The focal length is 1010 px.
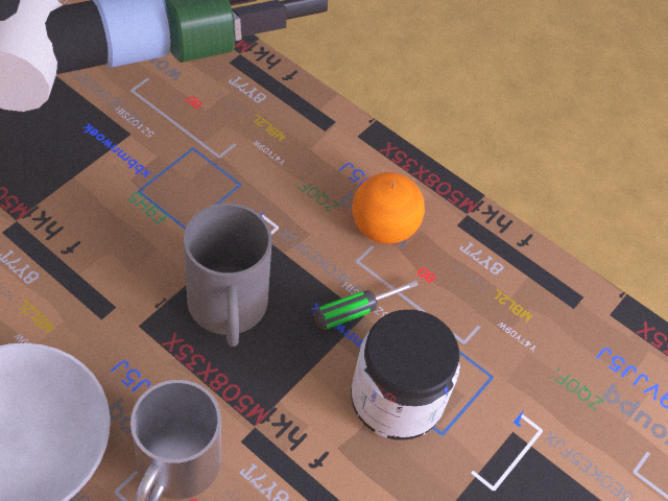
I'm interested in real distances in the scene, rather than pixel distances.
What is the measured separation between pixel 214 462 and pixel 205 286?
155mm

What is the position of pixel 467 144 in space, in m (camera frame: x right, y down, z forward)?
(0.257, -0.205, 1.964)

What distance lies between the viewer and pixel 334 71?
2.04 meters

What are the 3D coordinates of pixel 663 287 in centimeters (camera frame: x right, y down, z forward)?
(58.6, 6.6, 182.0)

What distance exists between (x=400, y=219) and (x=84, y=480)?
384mm

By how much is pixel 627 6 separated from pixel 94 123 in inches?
58.98

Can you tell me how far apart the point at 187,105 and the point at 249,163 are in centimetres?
10.5

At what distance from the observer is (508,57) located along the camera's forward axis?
210.4cm

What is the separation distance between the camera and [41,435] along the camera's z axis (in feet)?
2.91

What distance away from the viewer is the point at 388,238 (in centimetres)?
100.3

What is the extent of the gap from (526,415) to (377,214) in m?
0.24

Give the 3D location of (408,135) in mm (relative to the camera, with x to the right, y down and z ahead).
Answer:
(144, -223, 1964)

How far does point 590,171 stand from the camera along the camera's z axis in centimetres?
195.4

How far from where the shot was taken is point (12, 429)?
887 mm

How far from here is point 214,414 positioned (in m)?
0.85

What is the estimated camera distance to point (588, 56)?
2126 millimetres

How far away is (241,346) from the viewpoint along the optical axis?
958 millimetres
